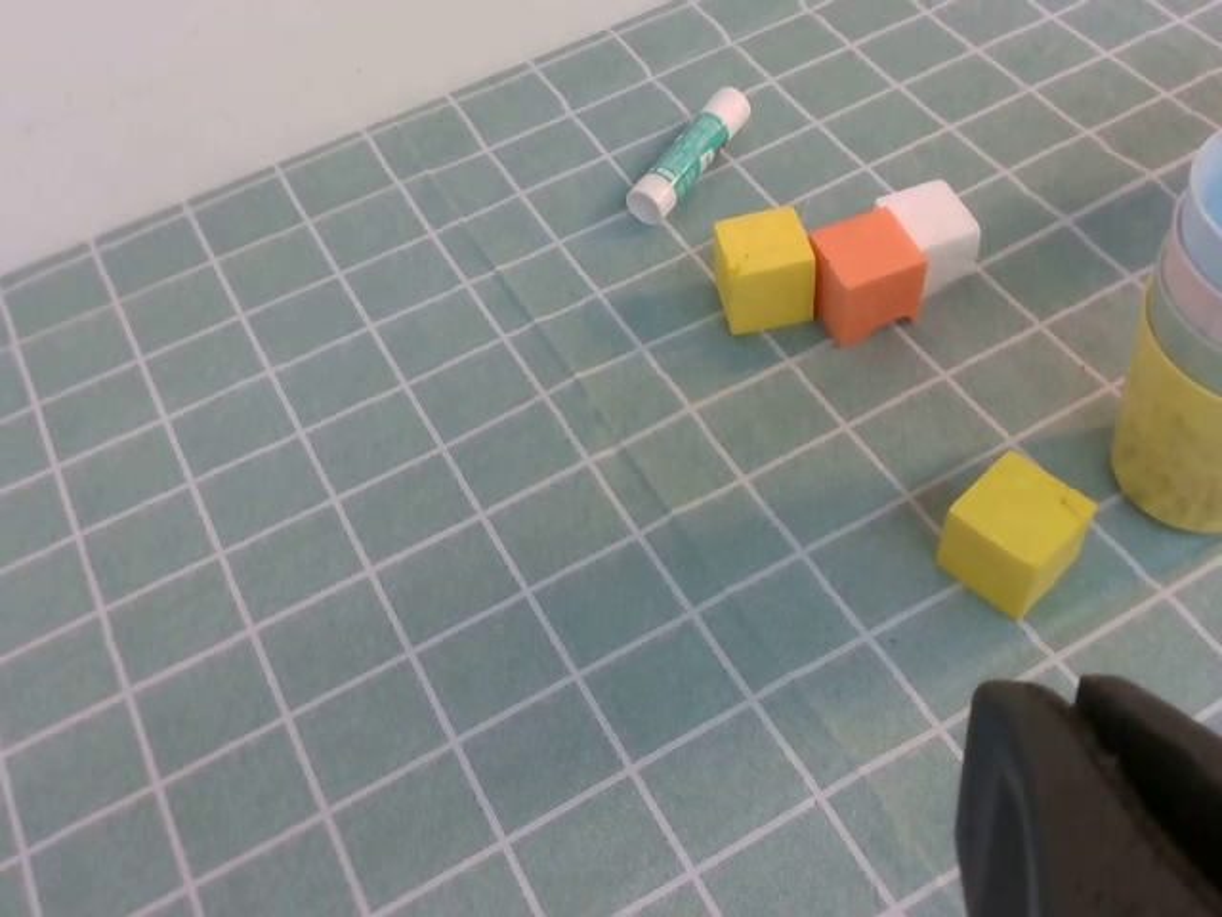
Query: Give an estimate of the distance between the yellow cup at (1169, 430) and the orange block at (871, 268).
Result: 5.1 in
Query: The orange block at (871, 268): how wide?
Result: 1.7 in
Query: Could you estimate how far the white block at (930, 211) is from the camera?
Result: 18.9 in
